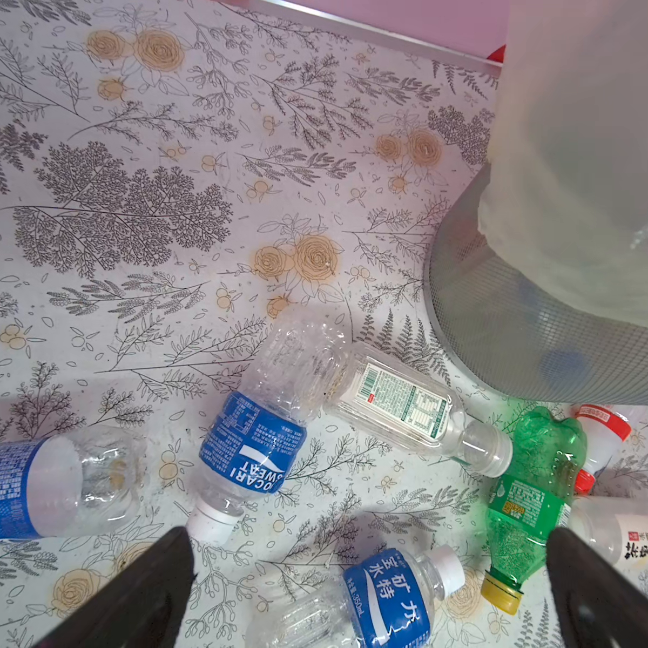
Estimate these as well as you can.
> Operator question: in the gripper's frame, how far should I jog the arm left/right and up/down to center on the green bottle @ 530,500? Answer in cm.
right 13.3 cm and down 15.9 cm
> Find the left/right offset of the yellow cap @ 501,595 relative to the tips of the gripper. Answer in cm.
right 10.7 cm
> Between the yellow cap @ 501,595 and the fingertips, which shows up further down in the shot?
the yellow cap @ 501,595
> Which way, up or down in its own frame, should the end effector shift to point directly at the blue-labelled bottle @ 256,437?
down
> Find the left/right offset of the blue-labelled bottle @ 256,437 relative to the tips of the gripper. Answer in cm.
left 7.5 cm
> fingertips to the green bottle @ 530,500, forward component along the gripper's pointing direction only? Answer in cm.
15.1 cm
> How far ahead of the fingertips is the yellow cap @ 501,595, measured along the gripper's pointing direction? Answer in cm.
11.5 cm
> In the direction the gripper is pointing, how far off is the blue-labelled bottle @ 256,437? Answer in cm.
12.7 cm
